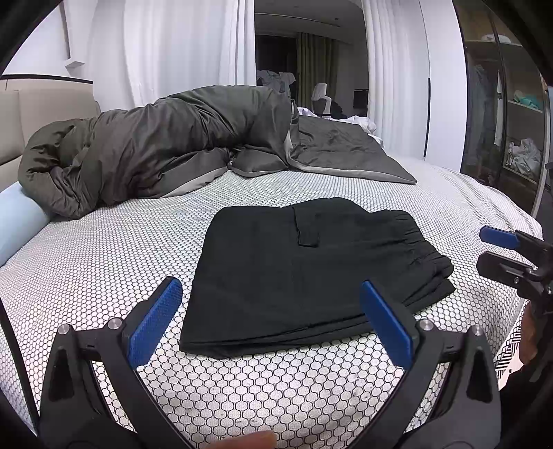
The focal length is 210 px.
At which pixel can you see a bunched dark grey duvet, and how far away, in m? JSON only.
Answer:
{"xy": [166, 145], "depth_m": 0.637}

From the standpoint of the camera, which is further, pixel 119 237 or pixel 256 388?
pixel 119 237

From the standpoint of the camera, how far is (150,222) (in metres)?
0.479

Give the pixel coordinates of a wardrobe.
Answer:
(501, 114)

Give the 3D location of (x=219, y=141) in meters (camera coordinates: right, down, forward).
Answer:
(-0.213, -0.347, 0.843)

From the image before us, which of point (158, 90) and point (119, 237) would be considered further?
point (158, 90)

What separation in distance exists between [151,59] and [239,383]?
8.267ft

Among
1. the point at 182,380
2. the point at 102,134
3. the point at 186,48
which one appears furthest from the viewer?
the point at 186,48

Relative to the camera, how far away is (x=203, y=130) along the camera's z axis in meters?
0.771

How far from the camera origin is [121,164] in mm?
529

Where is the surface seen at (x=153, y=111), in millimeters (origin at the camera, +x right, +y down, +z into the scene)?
(-435, -418, 628)

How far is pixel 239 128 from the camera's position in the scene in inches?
33.79

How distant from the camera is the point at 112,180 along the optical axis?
51.8 centimetres

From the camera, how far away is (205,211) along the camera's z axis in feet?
1.792

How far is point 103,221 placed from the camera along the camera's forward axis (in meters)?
0.475

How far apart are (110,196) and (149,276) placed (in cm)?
41.8

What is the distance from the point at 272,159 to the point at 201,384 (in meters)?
0.781

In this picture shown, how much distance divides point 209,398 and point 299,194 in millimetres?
577

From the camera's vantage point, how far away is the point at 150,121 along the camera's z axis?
0.608 m
